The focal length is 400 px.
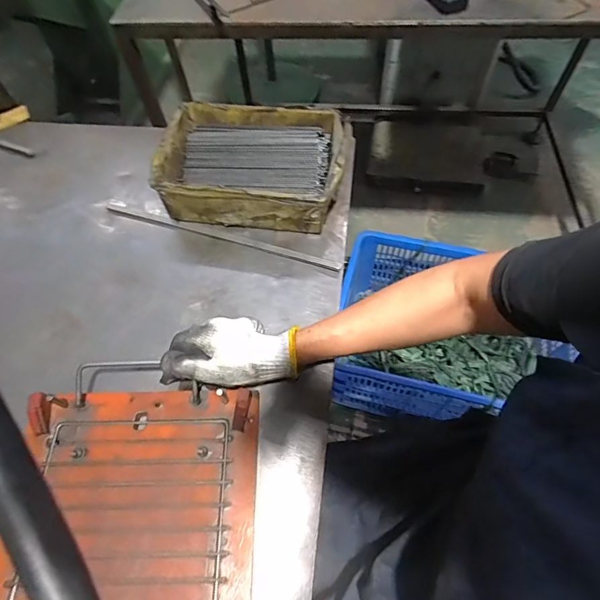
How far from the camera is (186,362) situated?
1.335 feet

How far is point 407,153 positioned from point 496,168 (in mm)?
349

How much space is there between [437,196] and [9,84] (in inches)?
92.22

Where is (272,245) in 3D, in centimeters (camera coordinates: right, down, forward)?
(-3.8, -7.5, 54.2)

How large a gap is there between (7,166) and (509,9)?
0.846m

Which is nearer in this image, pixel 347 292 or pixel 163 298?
pixel 163 298

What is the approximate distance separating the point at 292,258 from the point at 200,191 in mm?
147

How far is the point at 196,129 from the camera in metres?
0.598

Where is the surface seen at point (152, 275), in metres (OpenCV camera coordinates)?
(-0.197, -0.033, 0.529)

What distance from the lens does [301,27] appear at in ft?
2.144

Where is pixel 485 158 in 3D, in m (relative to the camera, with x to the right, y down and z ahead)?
(0.710, -0.541, 1.518)

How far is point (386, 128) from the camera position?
158.8cm

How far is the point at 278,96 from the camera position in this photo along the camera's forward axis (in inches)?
73.57

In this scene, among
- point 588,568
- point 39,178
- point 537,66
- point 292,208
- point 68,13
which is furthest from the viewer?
point 537,66

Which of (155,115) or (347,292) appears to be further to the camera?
(347,292)

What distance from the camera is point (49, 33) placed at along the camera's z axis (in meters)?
1.592

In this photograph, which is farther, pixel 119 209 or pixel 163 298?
pixel 119 209

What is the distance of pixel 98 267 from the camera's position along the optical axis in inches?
21.37

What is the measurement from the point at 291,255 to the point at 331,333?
161 millimetres

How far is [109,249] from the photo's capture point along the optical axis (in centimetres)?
55.5

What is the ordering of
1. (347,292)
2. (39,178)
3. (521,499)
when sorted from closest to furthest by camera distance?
1. (521,499)
2. (39,178)
3. (347,292)

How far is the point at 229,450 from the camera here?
1.355 feet

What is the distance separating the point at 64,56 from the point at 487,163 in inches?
69.44
